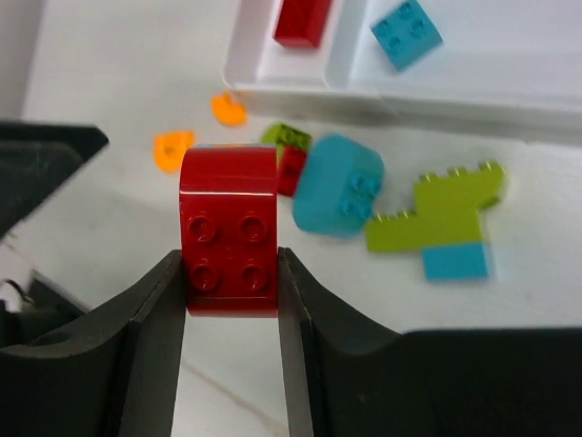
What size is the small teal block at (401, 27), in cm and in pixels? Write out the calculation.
Physical size ~ 3.6 cm
Edges: (390, 11), (421, 57)
Size in the image = sqrt((421 - 390)**2 + (57 - 11)**2) = 55 px
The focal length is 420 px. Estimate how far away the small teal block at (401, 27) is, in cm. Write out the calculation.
Depth = focal length * physical size / size in the image = 420 * 3.6 / 55 = 27.5 cm
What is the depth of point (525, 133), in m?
0.236
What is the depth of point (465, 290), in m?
0.247
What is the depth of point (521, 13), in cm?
24.1
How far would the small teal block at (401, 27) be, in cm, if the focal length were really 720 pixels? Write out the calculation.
Depth = focal length * physical size / size in the image = 720 * 3.6 / 55 = 47.1 cm
